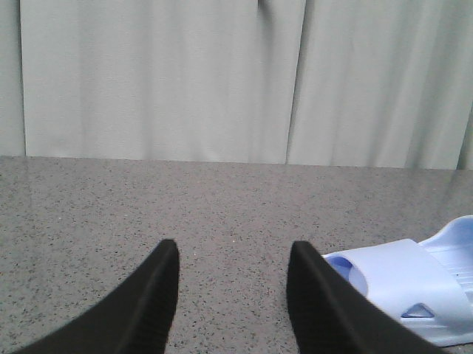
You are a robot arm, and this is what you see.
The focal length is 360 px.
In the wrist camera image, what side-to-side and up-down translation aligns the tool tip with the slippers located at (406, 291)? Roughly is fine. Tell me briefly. It needs 14 cm right and 13 cm down.
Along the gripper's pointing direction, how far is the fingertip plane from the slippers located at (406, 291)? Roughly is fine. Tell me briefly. The slippers located at (406, 291): 14 cm.
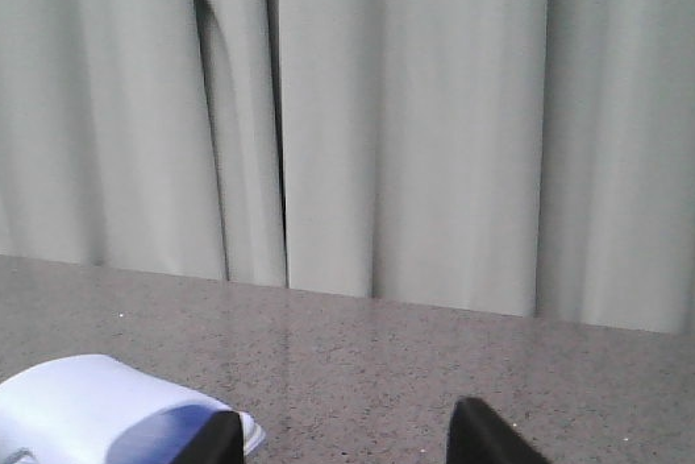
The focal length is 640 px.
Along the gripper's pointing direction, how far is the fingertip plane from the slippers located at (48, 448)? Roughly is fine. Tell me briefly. The slippers located at (48, 448): 13 cm.
